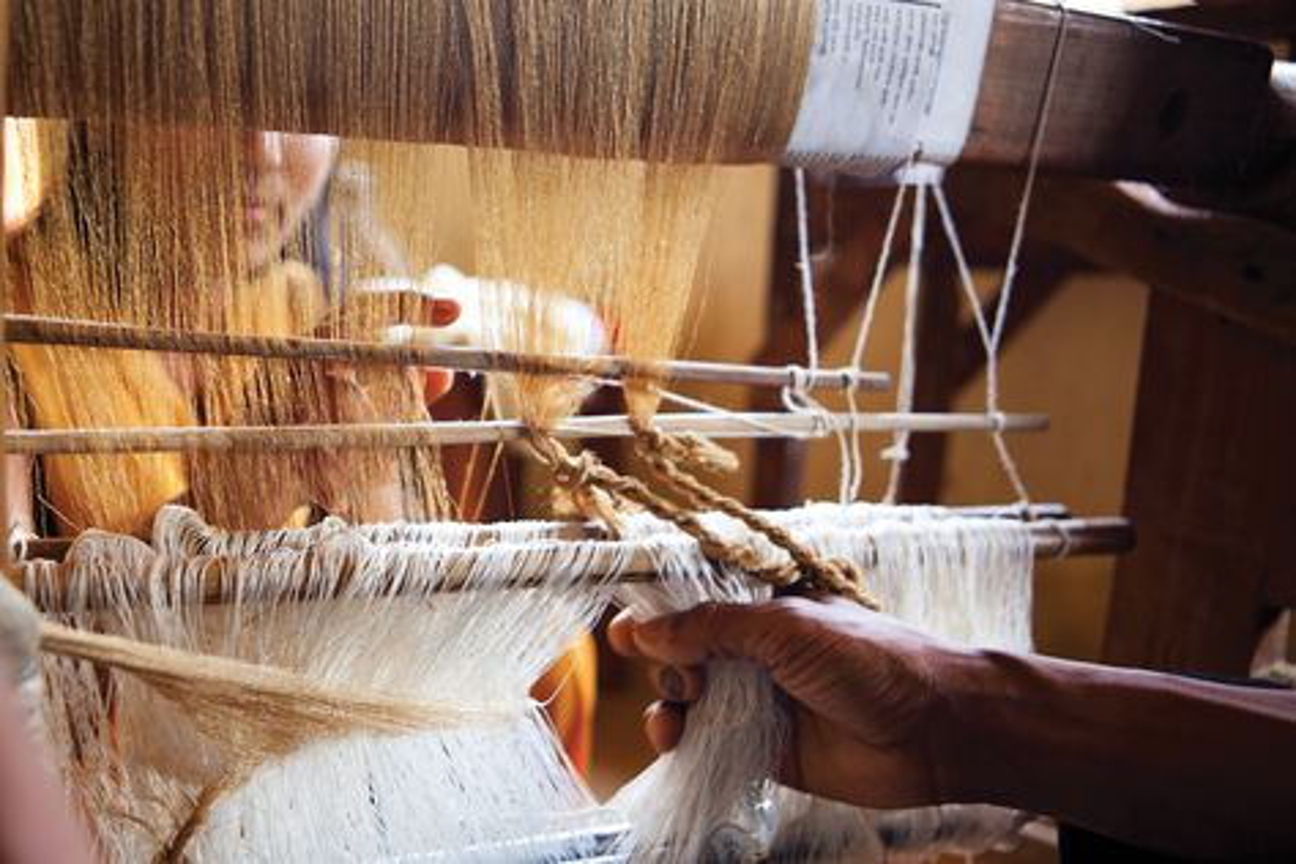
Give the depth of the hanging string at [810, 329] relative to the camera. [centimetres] 100.7 centimetres
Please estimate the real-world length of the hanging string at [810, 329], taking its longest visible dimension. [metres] 0.172 metres
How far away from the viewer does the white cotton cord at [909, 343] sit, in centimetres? 105.8 centimetres
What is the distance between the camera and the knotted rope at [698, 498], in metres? 0.895 metres
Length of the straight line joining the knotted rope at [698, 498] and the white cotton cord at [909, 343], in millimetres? 221 millimetres
